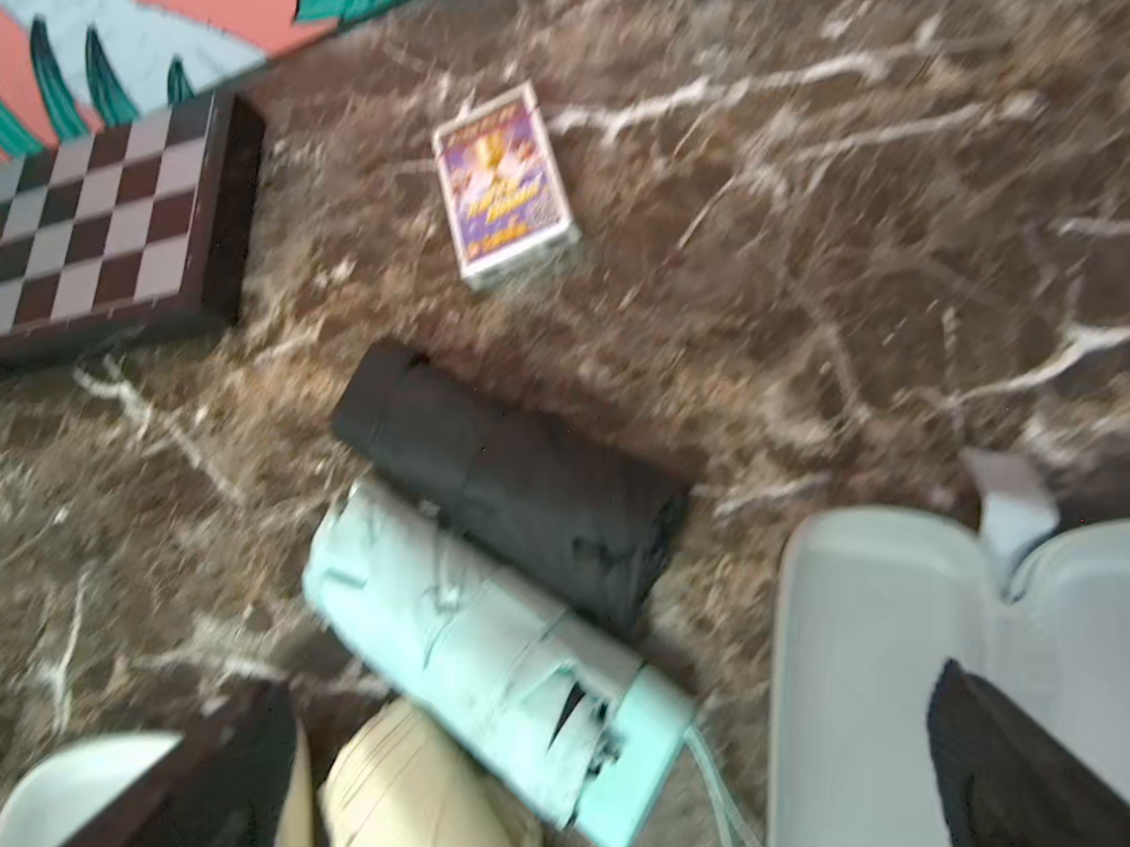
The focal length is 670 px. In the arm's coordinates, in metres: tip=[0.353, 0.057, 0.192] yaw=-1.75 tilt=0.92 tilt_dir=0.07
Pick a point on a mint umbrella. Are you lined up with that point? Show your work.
Mint umbrella: at (483, 648)
Going straight down, the gripper lands at: (762, 676)
Offset right in the picture: about -0.096 m
Offset up in the picture: about 0.008 m
Picture right, in the arm's axes = (cos(yaw), sin(yaw)) = (cos(-1.75), sin(-1.75)) = (-0.178, -0.984)
Picture up, in the arm's axes = (-sin(yaw), cos(yaw)) = (0.984, -0.178)
Move = offset right * picture right + offset up * picture up = -0.096 * (-0.178, -0.984) + 0.008 * (0.984, -0.178) = (0.025, 0.093) m
Target = tip + move = (0.353, 0.057) + (0.025, 0.093) = (0.378, 0.150) m
Distance to move = sqrt(0.025^2 + 0.093^2) = 0.096 m
Lined up (within 0.02 m)? 0.096 >= 0.02, so no
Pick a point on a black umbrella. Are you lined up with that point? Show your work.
Black umbrella: at (515, 492)
Going straight down, the gripper lands at: (762, 676)
Offset right in the picture: about -0.086 m
Offset up in the picture: about 0.061 m
Picture right, in the arm's axes = (cos(yaw), sin(yaw)) = (cos(-1.75), sin(-1.75)) = (-0.178, -0.984)
Picture up, in the arm's axes = (-sin(yaw), cos(yaw)) = (0.984, -0.178)
Move = offset right * picture right + offset up * picture up = -0.086 * (-0.178, -0.984) + 0.061 * (0.984, -0.178) = (0.075, 0.074) m
Target = tip + move = (0.353, 0.057) + (0.075, 0.074) = (0.428, 0.131) m
Distance to move = sqrt(0.075^2 + 0.074^2) = 0.105 m
Lined up (within 0.02 m)? 0.105 >= 0.02, so no
